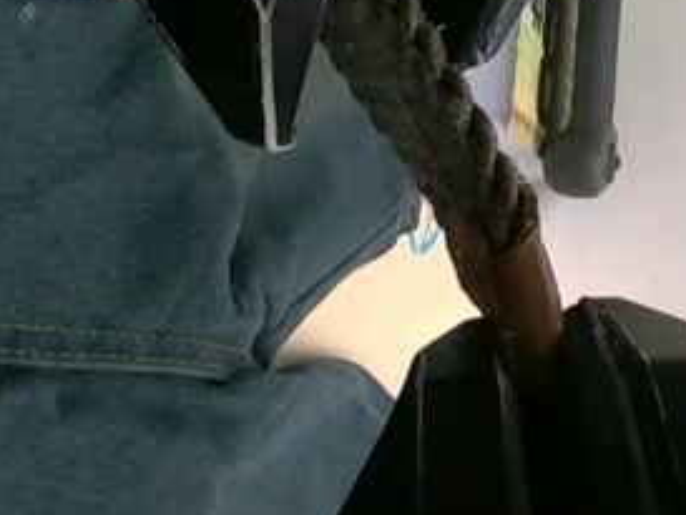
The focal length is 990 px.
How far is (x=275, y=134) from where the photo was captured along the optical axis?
0.275ft

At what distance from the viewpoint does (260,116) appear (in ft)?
0.270

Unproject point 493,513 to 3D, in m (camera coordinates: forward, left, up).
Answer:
(0.063, -0.010, -0.017)

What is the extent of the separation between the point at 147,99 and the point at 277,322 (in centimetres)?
10.8

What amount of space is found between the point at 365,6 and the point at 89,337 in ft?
0.684

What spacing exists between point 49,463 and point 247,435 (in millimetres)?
88

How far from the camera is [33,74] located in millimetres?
258

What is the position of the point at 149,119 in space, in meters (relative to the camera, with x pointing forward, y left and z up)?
(0.299, 0.055, 0.040)

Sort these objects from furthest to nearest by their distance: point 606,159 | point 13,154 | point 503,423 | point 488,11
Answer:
point 606,159 > point 13,154 > point 488,11 > point 503,423

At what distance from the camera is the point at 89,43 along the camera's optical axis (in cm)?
27.5

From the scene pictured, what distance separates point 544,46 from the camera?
1.881 feet

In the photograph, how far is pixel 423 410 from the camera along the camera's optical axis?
0.241ft

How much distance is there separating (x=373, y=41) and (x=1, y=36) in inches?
7.14

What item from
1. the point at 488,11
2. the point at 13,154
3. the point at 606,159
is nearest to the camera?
the point at 488,11

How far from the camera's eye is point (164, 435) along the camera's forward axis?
0.996ft

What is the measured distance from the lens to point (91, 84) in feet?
0.907

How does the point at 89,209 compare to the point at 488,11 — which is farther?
the point at 89,209

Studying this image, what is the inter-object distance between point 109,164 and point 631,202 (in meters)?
0.461

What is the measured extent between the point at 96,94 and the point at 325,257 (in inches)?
6.03

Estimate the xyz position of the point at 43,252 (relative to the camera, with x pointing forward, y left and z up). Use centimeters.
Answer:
(26.5, 7.6, 0.1)

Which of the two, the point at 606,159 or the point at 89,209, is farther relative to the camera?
the point at 606,159

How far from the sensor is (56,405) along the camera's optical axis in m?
0.267
